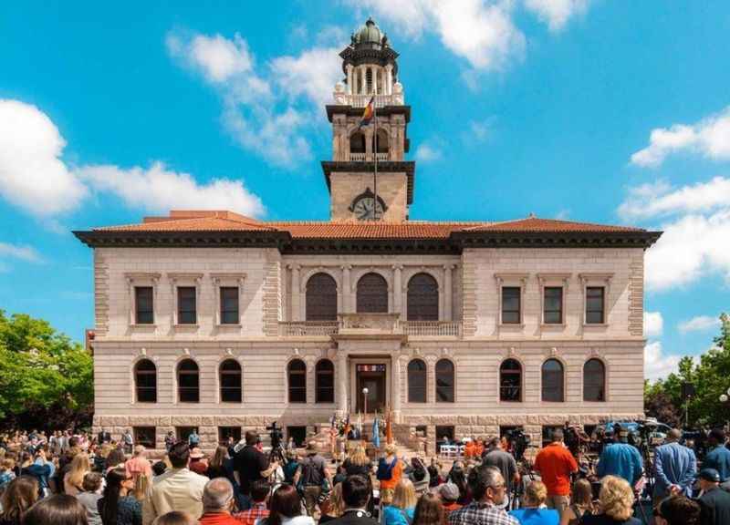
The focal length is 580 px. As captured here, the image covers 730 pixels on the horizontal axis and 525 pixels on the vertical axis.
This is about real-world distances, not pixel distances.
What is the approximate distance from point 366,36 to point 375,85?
408 cm

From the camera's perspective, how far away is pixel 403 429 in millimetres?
28188

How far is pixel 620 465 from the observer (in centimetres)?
1076

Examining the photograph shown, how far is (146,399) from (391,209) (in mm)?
20298

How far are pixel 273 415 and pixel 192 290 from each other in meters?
8.25

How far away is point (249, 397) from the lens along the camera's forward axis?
103 ft

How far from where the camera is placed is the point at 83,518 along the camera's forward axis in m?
4.50

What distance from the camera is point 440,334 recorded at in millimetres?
31828

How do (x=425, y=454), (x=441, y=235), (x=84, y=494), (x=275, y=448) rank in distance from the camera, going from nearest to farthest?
(x=84, y=494)
(x=275, y=448)
(x=425, y=454)
(x=441, y=235)

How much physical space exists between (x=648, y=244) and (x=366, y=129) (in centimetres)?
2059

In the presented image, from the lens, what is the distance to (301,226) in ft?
118

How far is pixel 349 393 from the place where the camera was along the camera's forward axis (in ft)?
103

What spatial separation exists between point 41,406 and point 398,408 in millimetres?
28551

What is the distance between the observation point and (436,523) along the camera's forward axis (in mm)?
5637

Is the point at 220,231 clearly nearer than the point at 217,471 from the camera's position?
No

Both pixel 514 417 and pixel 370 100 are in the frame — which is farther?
pixel 370 100

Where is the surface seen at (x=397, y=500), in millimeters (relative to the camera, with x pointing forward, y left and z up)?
(6996, -394, -2901)

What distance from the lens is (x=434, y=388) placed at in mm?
31547

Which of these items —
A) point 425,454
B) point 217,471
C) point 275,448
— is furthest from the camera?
point 425,454

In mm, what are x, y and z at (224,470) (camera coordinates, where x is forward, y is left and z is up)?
(9891, 2408, -3584)

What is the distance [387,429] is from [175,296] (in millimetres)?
13789

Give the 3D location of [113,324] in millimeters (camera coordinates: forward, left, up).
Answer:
(31750, 13872, -3399)

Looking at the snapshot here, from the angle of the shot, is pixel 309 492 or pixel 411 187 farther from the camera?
pixel 411 187
